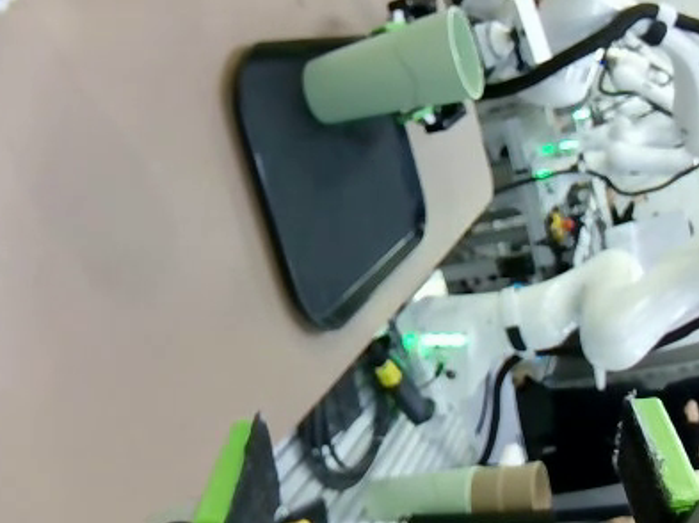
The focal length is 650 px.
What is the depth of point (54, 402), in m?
0.307
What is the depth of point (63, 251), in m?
0.335
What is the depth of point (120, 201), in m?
0.384
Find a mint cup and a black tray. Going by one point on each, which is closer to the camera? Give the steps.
Mint cup: at (418, 64), depth ≈ 56.4 cm
Black tray: at (338, 187), depth ≈ 65.1 cm
Depths: 56.4 < 65.1
Closer to the camera: mint cup
